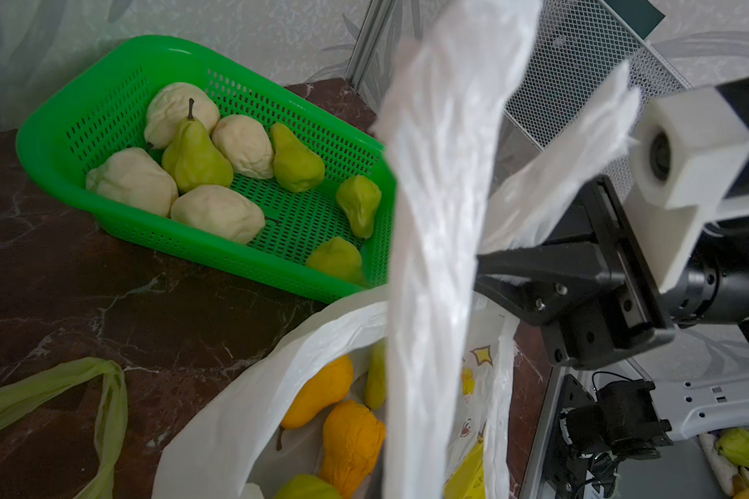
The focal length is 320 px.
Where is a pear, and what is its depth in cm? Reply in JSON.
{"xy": [297, 162], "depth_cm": 43.8}
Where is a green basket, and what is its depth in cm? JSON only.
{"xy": [89, 120], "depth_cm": 31.1}
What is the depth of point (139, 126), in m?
0.386
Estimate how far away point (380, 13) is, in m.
0.676
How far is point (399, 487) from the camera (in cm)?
6.5
